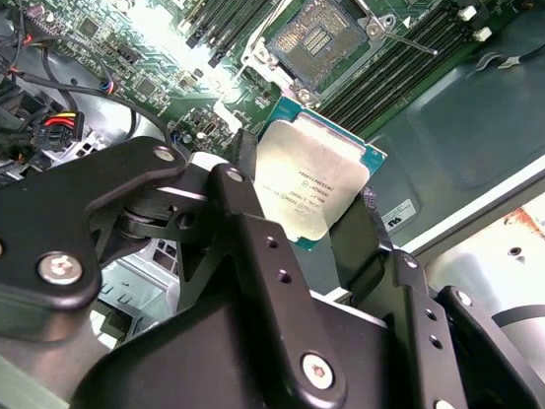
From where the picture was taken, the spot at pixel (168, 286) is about 34 centimetres away.
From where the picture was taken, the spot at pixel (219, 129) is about 34 centimetres away.
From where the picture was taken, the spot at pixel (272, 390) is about 6 centimetres away.
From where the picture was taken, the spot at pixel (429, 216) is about 23 centimetres away.
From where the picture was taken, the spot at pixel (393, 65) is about 30 centimetres away.
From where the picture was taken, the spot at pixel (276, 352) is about 6 centimetres away.
